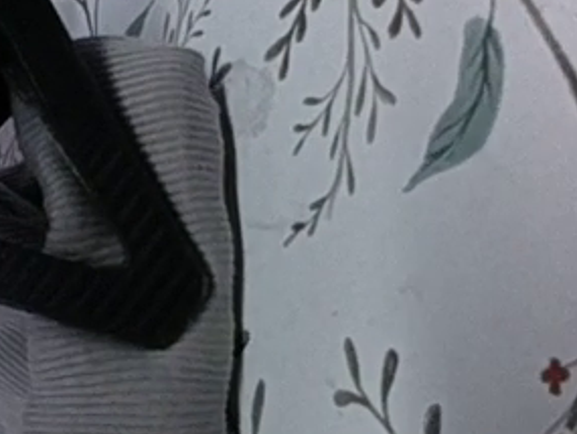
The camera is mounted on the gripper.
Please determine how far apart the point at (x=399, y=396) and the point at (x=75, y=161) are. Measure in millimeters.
Just about 66 millimeters.
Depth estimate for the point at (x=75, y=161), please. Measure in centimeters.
About 11.4 centimeters from the camera.
